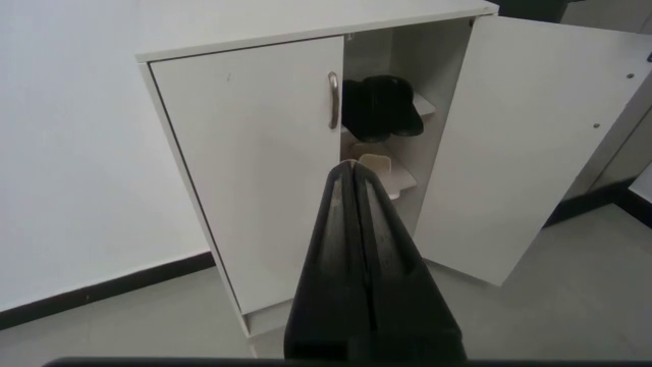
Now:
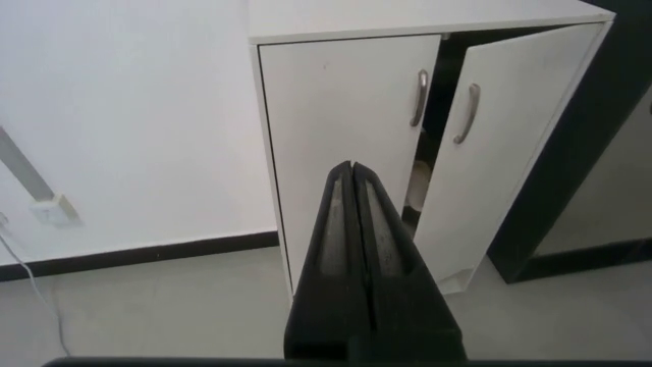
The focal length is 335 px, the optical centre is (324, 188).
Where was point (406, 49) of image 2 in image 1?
[312, 53]
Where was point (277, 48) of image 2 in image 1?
[171, 63]
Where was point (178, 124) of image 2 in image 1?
[87, 152]
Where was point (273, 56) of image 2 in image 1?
[168, 72]
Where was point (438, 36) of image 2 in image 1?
[341, 37]
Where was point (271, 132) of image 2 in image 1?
[182, 152]
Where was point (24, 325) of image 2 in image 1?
out of view
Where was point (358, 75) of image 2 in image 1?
[266, 84]
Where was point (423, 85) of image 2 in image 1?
[334, 86]
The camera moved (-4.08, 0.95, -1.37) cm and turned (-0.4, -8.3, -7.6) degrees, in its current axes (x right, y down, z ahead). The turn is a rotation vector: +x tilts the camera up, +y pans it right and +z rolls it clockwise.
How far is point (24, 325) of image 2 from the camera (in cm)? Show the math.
Same point in image 1: out of view, so can't triangulate
Estimated depth ≈ 95.3 cm
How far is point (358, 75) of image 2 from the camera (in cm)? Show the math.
Same point in image 1: (266, 84)
Lens distortion: small
Without the rotation = (266, 84) rotated by (0.4, 8.3, 7.6) degrees = (329, 79)
Parallax in x = 329 − 358 = -29 px
Pixels from centre = 329 − 324 = 5 px
Depth = (focal length × move right − pixels from centre × move ahead) / parallax = (335 × (-4.08) − 5 × (-1.37)) / (-29) = (-1366.8 − (-6.85)) / (-29) = -1359.95 / (-29) = 46.9 cm
